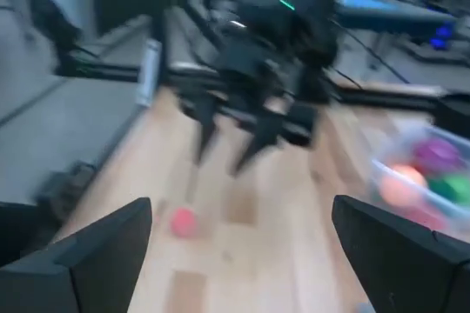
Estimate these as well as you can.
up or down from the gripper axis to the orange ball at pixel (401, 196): down
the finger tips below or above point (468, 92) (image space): below
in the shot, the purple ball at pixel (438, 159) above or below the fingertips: above
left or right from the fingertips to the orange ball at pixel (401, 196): right
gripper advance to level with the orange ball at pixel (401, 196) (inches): 8
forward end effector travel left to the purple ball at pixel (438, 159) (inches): 11
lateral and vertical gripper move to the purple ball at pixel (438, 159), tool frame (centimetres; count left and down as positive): -30, 8
